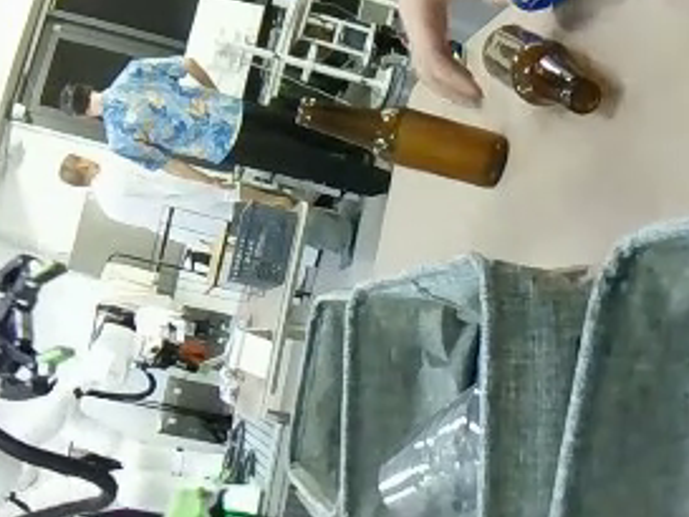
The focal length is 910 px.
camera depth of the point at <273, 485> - 2387 millimetres
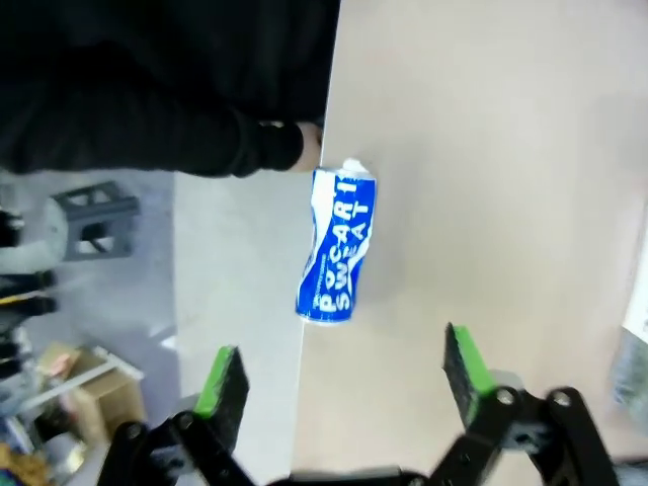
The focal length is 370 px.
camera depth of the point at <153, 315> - 1741 millimetres
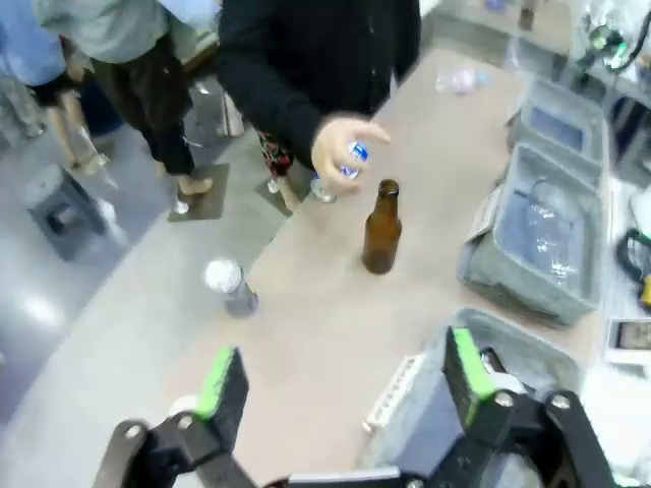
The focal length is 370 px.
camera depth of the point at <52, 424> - 1195 millimetres
